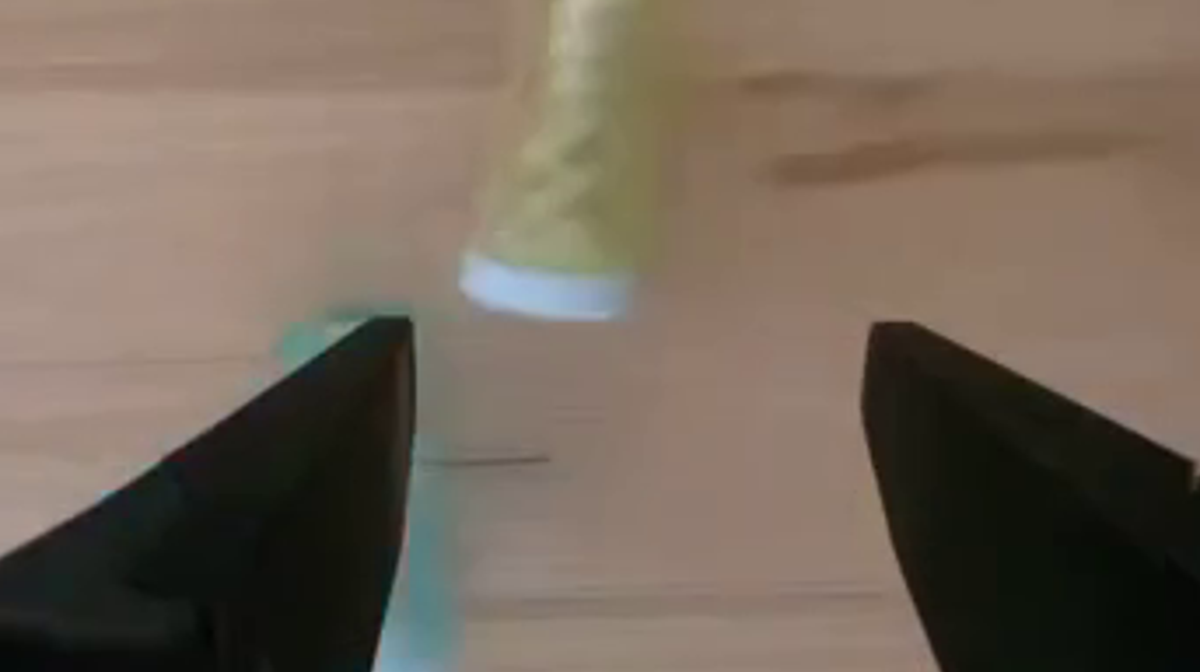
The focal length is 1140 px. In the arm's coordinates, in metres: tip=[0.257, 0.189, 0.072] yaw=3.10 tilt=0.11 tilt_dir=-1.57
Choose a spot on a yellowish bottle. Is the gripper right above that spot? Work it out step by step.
Yellowish bottle: at (579, 113)
Where the gripper would land: (612, 162)
Error right in the picture ≈ -0.006 m
Error up in the picture ≈ 0.008 m
Picture right, in the arm's axes = (cos(yaw), sin(yaw)) = (cos(3.10), sin(3.10)) = (-0.999, 0.042)
Picture up, in the arm's axes = (-sin(yaw), cos(yaw)) = (-0.042, -0.999)
Move = error right · picture right + error up · picture up = -0.006 · (-0.999, 0.042) + 0.008 · (-0.042, -0.999) = (0.006, -0.008) m
Target = tip + move = (0.257, 0.189) + (0.006, -0.008) = (0.263, 0.181) m
Length of the move = √(0.006² + (-0.008)²) = 0.010 m
Lined up (within 0.02 m)? 0.010 < 0.02, so yes
